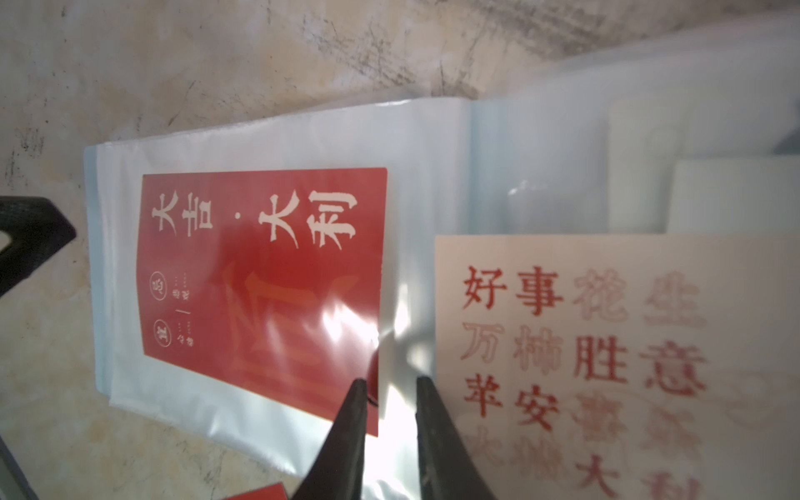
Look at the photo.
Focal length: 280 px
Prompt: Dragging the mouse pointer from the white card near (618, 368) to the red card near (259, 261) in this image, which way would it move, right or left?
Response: Left

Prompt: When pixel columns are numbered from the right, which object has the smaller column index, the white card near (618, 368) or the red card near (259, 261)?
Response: The white card

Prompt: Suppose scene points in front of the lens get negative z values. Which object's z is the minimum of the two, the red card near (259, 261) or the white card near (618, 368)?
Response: The red card

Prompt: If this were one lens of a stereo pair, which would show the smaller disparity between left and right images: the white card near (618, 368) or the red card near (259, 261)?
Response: The red card

